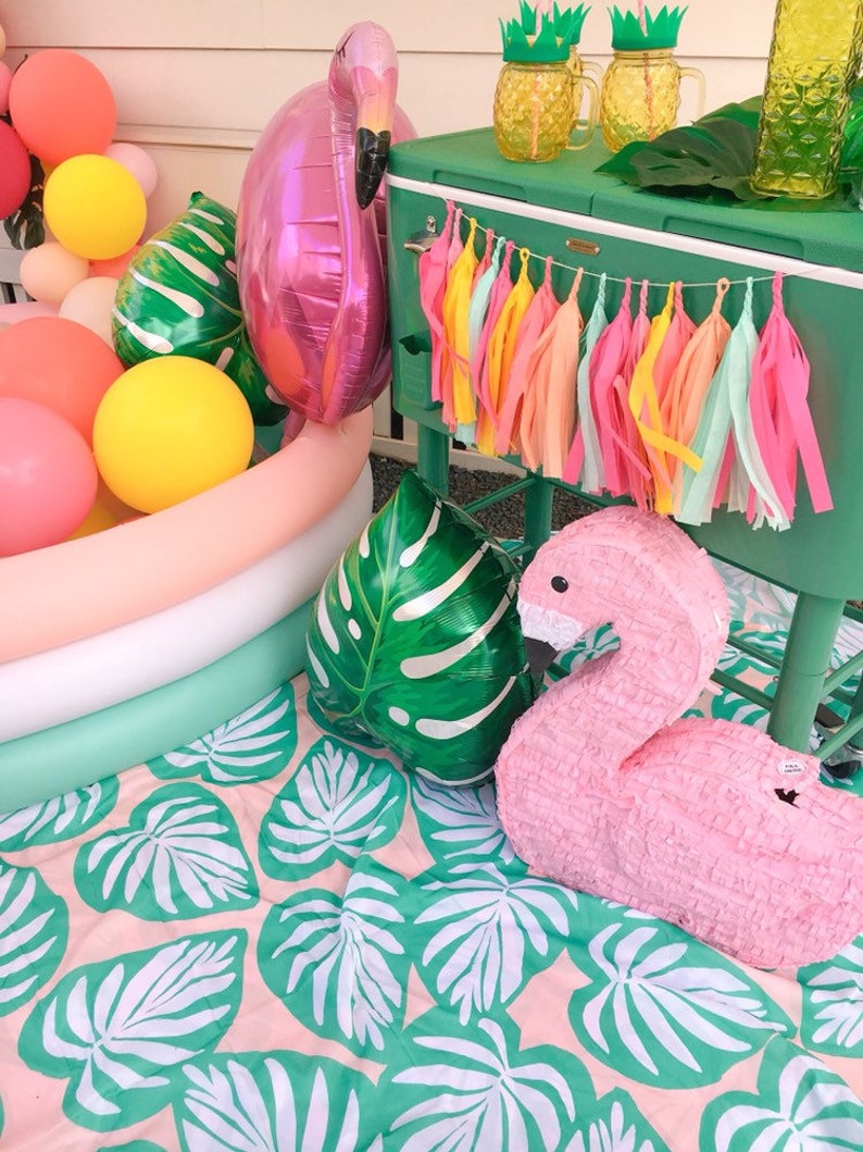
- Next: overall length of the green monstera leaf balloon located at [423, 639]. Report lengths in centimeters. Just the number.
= 45
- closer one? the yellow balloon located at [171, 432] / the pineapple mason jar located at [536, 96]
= pineapple mason jar
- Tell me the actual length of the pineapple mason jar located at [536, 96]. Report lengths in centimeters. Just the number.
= 20
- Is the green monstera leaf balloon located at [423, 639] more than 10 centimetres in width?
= yes
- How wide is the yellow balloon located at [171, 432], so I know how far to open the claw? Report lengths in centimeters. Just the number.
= 26
